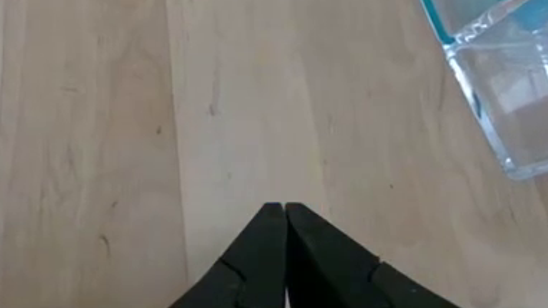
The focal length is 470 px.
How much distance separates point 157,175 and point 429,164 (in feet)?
0.319

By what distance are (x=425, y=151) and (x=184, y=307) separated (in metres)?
0.131

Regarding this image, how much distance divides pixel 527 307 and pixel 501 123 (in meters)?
0.070

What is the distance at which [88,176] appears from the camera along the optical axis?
120 mm

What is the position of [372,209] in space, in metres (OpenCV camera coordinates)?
(0.031, 0.018, 0.154)

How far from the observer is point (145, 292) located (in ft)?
0.385

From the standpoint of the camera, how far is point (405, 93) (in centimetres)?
17.6

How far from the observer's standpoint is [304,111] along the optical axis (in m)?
0.155

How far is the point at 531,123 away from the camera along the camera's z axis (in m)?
0.200

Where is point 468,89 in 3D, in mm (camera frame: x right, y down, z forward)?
(77, -26, 191)

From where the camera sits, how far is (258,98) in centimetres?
15.0

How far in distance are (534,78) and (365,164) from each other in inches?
4.13

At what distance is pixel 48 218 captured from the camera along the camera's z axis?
0.371 ft

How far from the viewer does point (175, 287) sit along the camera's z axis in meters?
0.121

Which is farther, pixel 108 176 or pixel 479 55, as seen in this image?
pixel 479 55

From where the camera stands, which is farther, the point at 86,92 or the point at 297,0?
the point at 297,0

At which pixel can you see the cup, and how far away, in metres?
(522, 39), 0.213 metres
